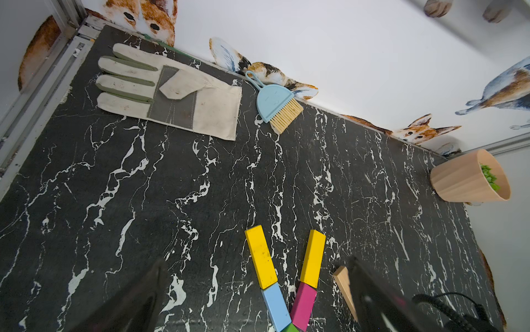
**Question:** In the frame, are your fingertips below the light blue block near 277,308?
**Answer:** no

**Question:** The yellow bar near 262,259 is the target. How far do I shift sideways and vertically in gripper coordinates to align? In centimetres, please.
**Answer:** right: 0.5 centimetres, down: 19.1 centimetres

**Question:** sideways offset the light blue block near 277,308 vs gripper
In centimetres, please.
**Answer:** right: 2.9 centimetres

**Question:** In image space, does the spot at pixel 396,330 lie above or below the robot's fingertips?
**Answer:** below

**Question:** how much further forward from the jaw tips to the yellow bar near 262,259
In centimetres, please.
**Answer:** 14.7 centimetres

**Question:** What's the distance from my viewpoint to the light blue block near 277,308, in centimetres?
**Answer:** 29.7 centimetres

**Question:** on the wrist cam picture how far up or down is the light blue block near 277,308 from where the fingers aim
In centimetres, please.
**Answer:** down: 24.2 centimetres

